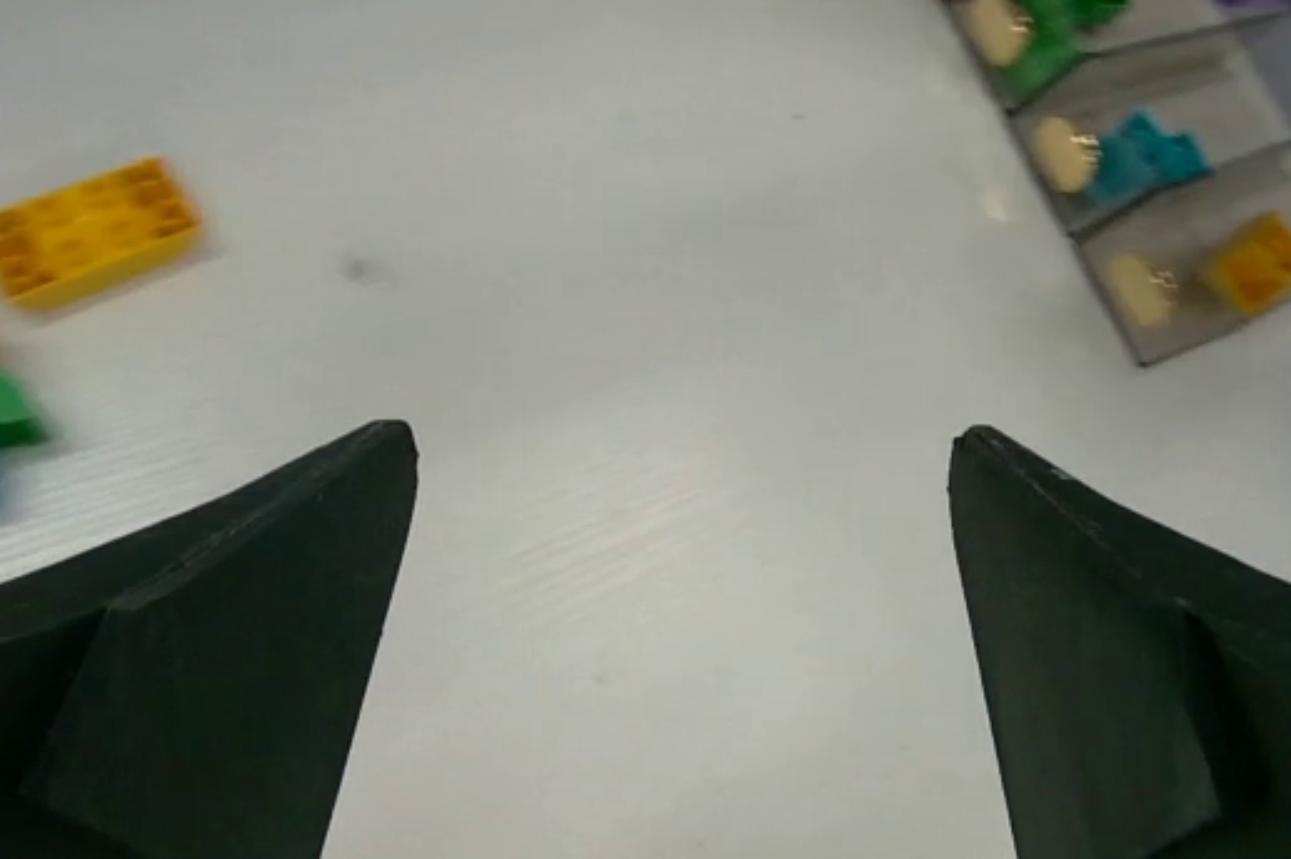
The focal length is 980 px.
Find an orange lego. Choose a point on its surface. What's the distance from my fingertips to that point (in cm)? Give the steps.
Where the fingertips would meet: at (675, 443), depth ~ 14.9 cm
Orange lego: at (91, 235), depth ~ 32.0 cm
Forward = object depth - fingertip depth = 32.0 - 14.9 = 17.1 cm
Right of the fingertips ~ -20.0 cm
Down from the fingertips ~ -4.9 cm
Distance = sqrt(forward**2 + right**2 + down**2) = sqrt(17.1**2 + (-20.0)**2 + (-4.9)**2) = 26.8 cm
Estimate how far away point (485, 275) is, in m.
0.392
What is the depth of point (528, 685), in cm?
34.4
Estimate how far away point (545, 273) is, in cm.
40.3
